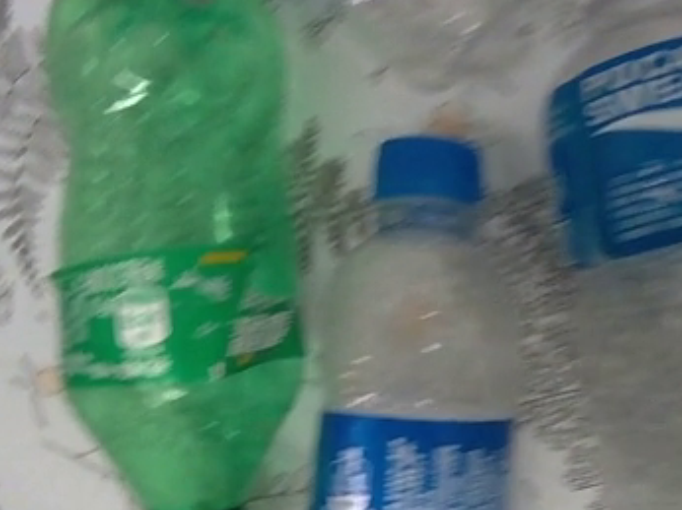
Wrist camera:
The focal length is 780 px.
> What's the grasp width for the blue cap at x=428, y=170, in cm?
About 1.5 cm, judging by the image.
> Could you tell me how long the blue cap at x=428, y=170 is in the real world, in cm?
Somewhere around 2.7 cm.
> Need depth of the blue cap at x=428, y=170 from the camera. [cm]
20.4 cm, roughly.
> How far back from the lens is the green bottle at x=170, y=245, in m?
It's roughly 0.185 m from the lens.
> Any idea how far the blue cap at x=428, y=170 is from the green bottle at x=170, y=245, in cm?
About 6.8 cm apart.
